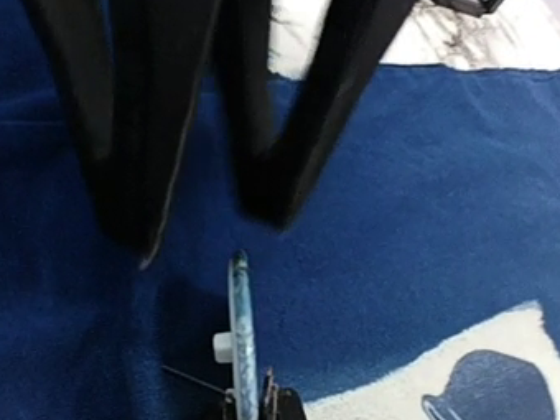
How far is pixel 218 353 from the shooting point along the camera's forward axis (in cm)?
9.4

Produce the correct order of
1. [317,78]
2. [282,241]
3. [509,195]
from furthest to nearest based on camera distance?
[509,195] > [282,241] > [317,78]

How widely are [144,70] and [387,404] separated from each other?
118 mm

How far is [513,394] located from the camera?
185 mm

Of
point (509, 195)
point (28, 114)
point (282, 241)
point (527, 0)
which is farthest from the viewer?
point (527, 0)

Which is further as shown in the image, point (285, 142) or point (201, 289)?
point (201, 289)

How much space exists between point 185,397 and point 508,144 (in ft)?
0.765

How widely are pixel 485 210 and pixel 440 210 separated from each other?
0.033 m

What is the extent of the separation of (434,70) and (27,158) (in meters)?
0.224

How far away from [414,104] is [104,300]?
0.584 ft

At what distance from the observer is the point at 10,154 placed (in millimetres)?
123

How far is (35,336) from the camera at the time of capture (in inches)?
4.22

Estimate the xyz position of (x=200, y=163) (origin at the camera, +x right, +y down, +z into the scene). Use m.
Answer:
(-0.023, -0.013, 0.159)

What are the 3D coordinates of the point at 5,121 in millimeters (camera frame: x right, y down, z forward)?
(-67, -21, 126)

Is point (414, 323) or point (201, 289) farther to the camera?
point (414, 323)

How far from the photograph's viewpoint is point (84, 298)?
0.119 metres

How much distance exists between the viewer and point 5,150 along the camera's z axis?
122 mm

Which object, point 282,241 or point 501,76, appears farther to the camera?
point 501,76

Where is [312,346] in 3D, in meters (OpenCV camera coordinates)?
(0.009, 0.036, 0.148)

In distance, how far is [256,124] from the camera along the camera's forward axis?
0.398 feet

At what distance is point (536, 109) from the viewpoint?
0.349 meters

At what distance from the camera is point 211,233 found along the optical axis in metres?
0.149

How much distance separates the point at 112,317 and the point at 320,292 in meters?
0.062
